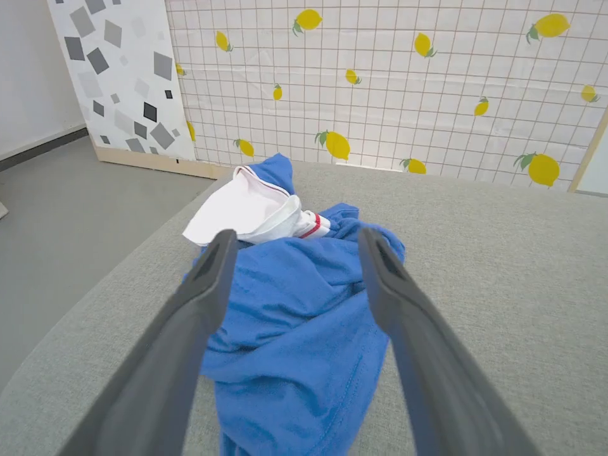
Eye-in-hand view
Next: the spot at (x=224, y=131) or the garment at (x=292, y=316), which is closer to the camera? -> the garment at (x=292, y=316)
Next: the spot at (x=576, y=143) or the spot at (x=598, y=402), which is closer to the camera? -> the spot at (x=598, y=402)
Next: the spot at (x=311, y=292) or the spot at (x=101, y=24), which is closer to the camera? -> the spot at (x=311, y=292)
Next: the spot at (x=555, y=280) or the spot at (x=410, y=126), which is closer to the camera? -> the spot at (x=555, y=280)
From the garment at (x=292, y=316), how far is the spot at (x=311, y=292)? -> approx. 0.9 in
